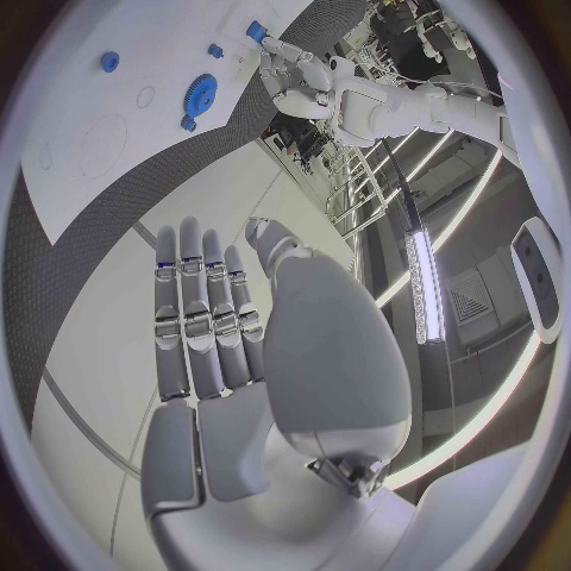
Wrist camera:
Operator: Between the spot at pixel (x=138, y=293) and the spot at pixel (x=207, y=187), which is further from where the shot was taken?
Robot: The spot at pixel (x=207, y=187)
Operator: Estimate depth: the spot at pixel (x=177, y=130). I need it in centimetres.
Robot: 17.9 cm
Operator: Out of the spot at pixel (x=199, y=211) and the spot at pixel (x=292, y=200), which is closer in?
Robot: The spot at pixel (x=199, y=211)
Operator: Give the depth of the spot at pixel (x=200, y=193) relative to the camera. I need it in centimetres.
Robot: 80.2 cm
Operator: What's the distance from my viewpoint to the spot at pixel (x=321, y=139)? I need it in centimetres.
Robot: 136.5 cm
